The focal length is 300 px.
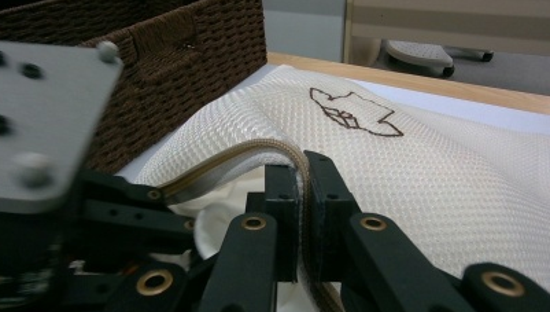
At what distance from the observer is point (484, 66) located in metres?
1.669

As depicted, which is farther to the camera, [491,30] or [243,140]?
[491,30]

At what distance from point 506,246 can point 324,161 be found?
143 mm

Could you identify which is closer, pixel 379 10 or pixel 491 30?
pixel 491 30

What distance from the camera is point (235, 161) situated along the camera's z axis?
0.400ft

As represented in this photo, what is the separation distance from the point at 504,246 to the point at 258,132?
0.513 feet

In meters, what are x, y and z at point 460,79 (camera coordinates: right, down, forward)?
(0.986, -0.409, 1.590)

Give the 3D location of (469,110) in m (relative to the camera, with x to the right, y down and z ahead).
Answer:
(0.212, -0.049, 0.324)

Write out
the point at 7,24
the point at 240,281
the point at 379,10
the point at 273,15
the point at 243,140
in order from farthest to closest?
the point at 273,15
the point at 379,10
the point at 7,24
the point at 243,140
the point at 240,281

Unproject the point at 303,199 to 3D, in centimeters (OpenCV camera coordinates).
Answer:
(0.9, 1.3, 9.1)

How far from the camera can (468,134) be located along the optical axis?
292 mm

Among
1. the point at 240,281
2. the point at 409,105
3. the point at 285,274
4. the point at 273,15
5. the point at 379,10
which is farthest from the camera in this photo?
the point at 273,15

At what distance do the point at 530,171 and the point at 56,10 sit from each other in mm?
604

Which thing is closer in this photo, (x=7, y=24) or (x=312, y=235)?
(x=312, y=235)

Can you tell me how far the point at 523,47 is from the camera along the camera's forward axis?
1092 millimetres

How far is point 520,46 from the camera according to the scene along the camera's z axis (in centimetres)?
109.6

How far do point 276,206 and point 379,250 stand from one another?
0.028 meters

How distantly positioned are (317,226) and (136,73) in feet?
0.876

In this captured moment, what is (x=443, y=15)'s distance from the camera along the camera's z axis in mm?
1172

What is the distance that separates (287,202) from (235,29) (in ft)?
1.164

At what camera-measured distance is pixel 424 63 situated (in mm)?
1653

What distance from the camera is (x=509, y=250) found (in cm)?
17.0

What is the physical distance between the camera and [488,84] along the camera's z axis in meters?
1.525
